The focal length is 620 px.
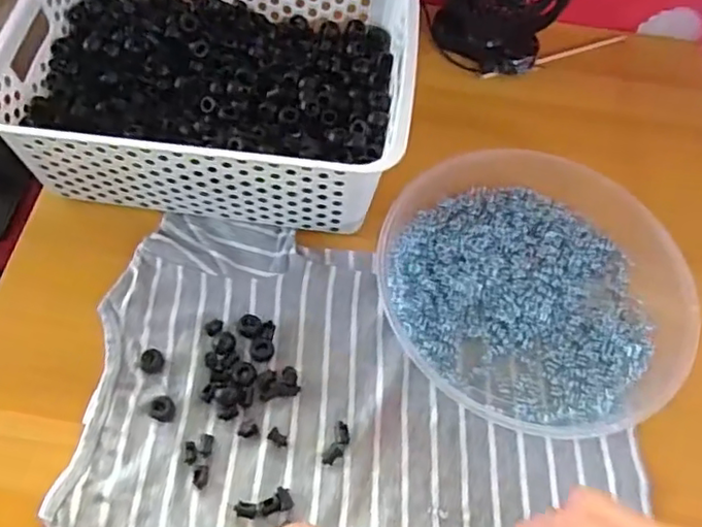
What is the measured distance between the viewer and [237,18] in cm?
52.8

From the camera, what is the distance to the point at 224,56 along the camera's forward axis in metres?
0.523

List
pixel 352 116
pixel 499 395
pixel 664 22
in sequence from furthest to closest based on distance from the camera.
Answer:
pixel 664 22 > pixel 352 116 > pixel 499 395

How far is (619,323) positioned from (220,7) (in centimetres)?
41.5

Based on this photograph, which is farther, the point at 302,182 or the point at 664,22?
the point at 664,22

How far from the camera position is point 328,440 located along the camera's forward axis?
435 millimetres

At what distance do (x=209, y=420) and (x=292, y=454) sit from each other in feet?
0.205

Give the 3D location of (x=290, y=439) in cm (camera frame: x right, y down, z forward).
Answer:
(-4.5, 12.2, 43.4)

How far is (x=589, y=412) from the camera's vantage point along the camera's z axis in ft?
1.483

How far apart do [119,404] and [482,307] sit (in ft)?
0.909

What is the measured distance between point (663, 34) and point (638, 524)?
0.546m

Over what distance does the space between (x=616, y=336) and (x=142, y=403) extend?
13.84 inches

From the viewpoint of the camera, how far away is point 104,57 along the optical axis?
49.8 centimetres

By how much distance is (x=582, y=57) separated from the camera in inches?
24.40

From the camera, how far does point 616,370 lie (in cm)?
46.9

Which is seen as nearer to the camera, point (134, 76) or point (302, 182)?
point (302, 182)

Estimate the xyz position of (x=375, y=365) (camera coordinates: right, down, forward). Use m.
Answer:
(0.016, 0.074, 0.464)

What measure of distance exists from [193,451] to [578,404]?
0.890ft

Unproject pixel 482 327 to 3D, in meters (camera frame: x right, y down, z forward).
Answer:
(0.096, 0.047, 0.476)

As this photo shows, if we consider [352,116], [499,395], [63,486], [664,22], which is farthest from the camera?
[664,22]

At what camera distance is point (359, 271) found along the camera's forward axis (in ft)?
1.625

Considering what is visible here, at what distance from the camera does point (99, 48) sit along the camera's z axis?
1.634 ft
